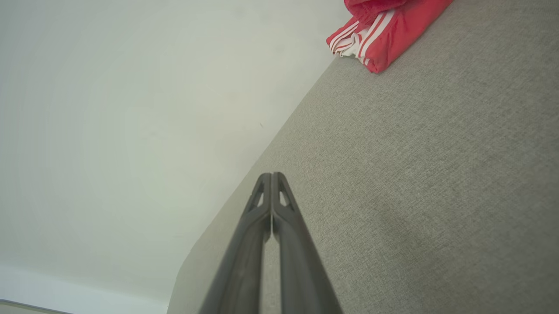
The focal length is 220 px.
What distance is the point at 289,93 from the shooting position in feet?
1.902

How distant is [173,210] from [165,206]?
0.029 m

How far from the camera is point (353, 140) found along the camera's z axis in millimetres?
253

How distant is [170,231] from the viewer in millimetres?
799

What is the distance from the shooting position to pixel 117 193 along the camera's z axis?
2.279ft

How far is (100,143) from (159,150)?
162 mm

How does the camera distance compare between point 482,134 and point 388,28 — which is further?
point 388,28

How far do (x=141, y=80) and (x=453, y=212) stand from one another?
663 mm

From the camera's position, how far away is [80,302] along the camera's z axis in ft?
3.216

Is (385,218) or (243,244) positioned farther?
(385,218)

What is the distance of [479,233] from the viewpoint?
124 mm

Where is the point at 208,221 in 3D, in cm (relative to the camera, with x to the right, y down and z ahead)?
(-26.4, 17.8, 78.7)

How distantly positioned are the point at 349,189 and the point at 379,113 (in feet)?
0.303

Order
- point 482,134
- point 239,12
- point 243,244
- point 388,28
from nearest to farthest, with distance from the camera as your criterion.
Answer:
point 243,244
point 482,134
point 388,28
point 239,12

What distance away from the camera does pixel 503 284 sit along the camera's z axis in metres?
0.107

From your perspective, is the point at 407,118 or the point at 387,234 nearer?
the point at 387,234

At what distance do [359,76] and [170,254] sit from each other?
92.0cm

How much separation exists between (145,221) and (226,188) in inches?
13.30

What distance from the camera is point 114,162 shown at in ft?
2.091

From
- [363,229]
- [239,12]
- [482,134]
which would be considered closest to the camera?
[482,134]

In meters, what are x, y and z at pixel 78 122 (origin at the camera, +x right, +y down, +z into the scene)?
(-0.552, -0.138, 0.562)

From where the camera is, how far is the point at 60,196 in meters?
0.674

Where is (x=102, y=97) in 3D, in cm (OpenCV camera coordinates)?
(-46.1, -19.8, 53.8)
